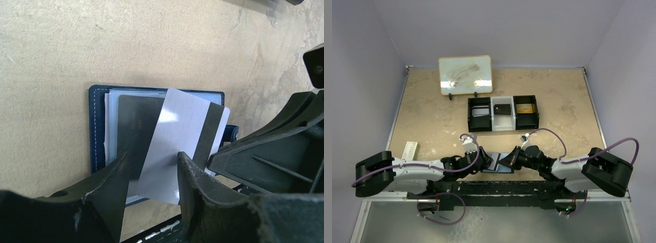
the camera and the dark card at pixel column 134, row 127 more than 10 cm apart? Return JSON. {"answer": true}
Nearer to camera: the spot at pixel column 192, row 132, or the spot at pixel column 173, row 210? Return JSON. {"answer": "spot at pixel column 192, row 132"}
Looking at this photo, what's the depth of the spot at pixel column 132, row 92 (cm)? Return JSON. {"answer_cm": 16.0}
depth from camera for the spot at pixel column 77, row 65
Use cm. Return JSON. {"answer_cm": 14.0}
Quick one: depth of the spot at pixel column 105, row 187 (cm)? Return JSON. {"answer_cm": 8.0}
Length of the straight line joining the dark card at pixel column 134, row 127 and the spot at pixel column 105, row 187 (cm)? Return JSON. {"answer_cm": 8.6}
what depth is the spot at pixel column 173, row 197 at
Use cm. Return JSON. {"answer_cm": 15.8}
